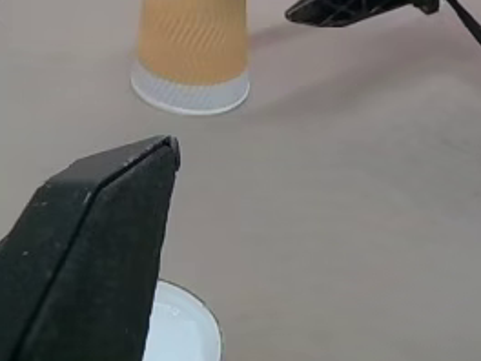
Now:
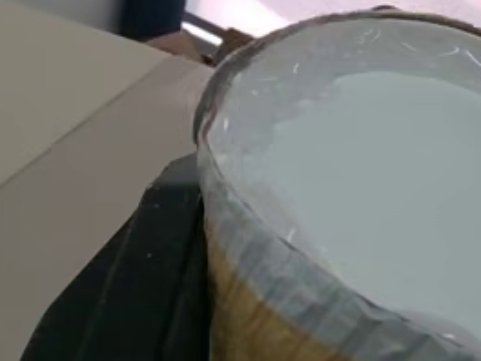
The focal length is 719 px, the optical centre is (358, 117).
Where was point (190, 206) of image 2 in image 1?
on the gripper
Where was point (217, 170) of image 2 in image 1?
moved
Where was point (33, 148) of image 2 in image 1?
out of view
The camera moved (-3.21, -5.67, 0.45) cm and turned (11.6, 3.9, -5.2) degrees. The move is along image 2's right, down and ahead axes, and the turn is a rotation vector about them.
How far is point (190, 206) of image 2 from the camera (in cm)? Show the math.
Same point in image 1: it moves with the camera, so can't triangulate
Estimated depth ≈ 7.6 cm
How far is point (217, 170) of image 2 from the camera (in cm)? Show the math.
Same point in image 1: it moved, so can't triangulate
Estimated depth ≈ 6.7 cm
